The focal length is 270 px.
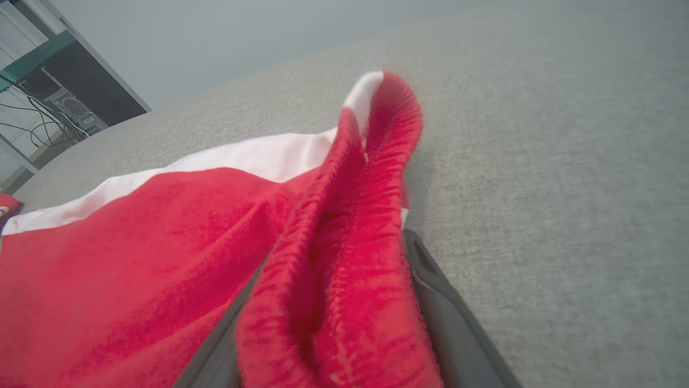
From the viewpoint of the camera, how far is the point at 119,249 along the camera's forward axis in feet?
0.413

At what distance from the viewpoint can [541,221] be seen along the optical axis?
8.1cm

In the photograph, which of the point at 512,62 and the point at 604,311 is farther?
the point at 512,62

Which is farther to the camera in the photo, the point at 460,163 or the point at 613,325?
the point at 460,163

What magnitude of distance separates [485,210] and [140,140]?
0.988ft

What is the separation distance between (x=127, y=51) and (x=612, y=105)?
840mm

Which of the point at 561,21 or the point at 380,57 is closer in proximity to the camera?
the point at 561,21

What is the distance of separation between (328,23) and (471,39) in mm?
433

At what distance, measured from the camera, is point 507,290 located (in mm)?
74

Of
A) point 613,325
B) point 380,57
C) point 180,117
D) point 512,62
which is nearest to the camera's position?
point 613,325

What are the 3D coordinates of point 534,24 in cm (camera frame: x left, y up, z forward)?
(-11.0, 11.0, 14.7)

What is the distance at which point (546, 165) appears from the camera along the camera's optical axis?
3.55 inches

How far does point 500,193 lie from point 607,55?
93 millimetres

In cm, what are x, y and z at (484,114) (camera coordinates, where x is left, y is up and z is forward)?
(-6.1, 4.4, 11.5)

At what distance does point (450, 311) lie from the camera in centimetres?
6.7

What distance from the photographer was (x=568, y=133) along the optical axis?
0.094 meters

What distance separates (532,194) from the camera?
3.39 inches

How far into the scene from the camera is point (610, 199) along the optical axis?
7.7 centimetres

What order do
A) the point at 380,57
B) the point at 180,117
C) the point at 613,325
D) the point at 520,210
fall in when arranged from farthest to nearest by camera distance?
1. the point at 180,117
2. the point at 380,57
3. the point at 520,210
4. the point at 613,325

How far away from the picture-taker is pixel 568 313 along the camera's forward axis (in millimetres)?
66

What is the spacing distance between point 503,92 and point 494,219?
0.070 meters

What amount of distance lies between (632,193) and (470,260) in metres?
0.052

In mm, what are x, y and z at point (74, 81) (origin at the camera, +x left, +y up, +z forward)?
(1035, 515, 966)
